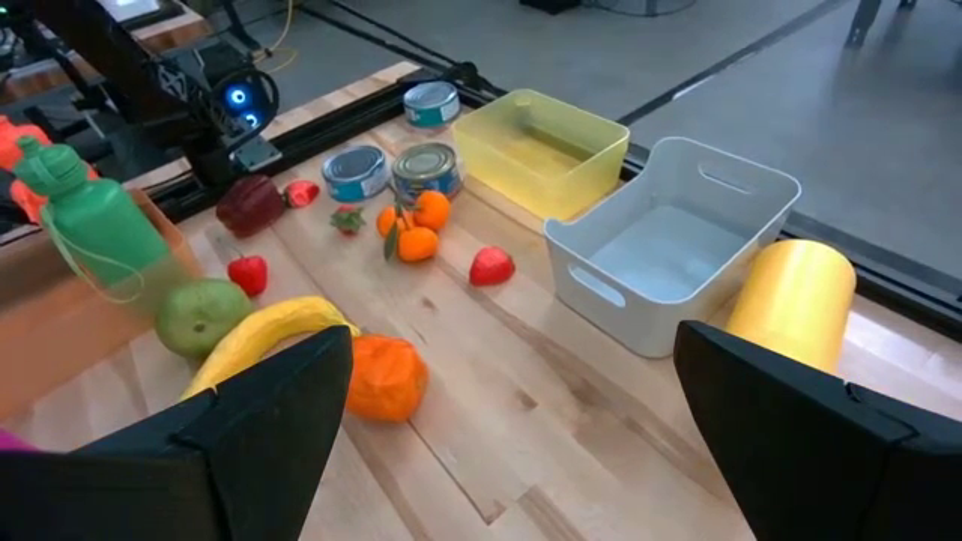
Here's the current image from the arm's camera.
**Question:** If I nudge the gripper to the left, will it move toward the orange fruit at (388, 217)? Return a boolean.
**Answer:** true

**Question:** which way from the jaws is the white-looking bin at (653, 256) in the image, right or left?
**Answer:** right

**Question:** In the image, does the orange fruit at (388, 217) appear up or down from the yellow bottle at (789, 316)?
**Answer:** up

